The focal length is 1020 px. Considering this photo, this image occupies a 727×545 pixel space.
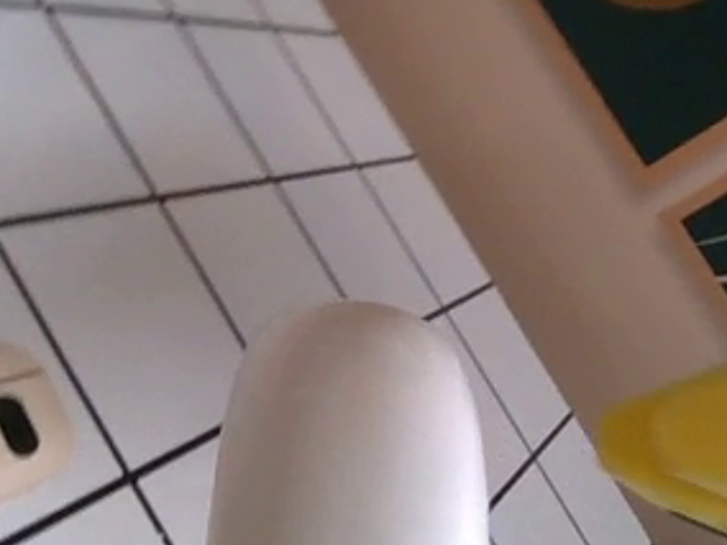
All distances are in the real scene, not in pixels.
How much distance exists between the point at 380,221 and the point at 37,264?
27.5 cm

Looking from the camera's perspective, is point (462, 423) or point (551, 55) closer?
point (462, 423)

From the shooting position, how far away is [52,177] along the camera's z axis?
38.5cm

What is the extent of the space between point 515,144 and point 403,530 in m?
0.69

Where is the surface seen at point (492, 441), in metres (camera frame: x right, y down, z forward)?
(0.071, 0.094, 0.561)

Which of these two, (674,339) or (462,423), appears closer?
(462,423)

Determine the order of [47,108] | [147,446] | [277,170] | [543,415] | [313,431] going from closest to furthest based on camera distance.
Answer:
[313,431] → [147,446] → [47,108] → [277,170] → [543,415]

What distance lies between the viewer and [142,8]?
0.51 m

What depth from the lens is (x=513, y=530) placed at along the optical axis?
526 mm

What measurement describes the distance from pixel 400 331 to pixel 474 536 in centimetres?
1.6

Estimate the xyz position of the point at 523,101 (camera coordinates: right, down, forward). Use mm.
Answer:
(111, -120, 730)

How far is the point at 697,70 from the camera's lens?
2.242 ft

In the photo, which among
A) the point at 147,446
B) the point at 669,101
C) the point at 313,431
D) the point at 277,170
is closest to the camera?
the point at 313,431

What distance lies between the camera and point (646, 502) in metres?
0.73

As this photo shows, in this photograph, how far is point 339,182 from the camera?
580mm

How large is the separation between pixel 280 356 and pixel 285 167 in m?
0.47

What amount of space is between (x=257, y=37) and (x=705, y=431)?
448 mm

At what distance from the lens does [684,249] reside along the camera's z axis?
701mm

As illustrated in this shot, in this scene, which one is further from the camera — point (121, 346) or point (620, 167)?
point (620, 167)

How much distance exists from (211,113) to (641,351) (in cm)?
37.0

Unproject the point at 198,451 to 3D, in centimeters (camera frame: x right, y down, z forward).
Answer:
(-6.1, 6.6, 36.8)

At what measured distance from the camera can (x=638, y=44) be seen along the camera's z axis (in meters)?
0.70

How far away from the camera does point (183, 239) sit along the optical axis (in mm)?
432
